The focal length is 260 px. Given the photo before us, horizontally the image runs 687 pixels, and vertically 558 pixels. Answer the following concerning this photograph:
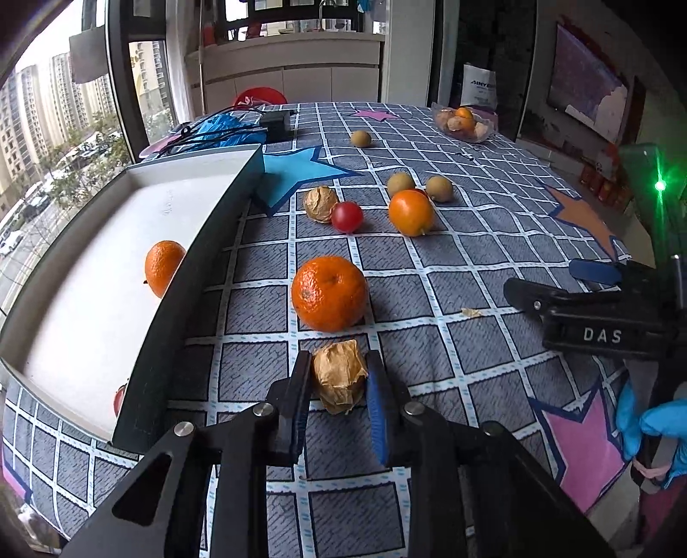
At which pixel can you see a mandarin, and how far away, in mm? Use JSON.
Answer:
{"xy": [330, 293], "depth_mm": 122}

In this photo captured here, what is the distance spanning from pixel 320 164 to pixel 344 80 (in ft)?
4.712

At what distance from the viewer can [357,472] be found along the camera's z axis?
94 millimetres

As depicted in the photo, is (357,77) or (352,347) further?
(357,77)

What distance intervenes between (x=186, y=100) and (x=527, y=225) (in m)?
1.745

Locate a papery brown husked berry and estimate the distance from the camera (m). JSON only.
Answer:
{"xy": [338, 380], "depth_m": 0.103}

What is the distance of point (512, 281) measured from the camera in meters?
0.147

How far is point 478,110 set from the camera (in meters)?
1.252

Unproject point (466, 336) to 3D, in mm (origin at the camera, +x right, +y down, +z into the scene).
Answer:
(75, 25, 138)

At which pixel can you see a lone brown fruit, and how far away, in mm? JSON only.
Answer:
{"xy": [360, 137], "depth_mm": 303}

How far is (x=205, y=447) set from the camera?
0.063 meters

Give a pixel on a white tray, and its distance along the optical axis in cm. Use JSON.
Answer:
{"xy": [202, 258], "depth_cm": 15.2}

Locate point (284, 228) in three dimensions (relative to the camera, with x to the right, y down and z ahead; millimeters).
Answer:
(-40, -50, 198)

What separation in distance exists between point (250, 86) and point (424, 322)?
164.9 cm

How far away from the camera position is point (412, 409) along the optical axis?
0.254 feet

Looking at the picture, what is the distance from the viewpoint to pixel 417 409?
77mm

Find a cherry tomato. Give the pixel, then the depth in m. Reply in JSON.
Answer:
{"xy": [348, 217], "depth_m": 0.182}

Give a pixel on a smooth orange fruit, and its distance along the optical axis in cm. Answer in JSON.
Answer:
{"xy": [411, 211], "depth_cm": 17.5}

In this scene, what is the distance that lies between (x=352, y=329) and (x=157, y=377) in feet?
0.348

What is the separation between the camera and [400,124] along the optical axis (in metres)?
0.413

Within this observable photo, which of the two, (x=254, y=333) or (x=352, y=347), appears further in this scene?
(x=254, y=333)

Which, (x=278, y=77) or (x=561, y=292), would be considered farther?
(x=278, y=77)

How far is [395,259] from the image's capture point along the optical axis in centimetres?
17.8
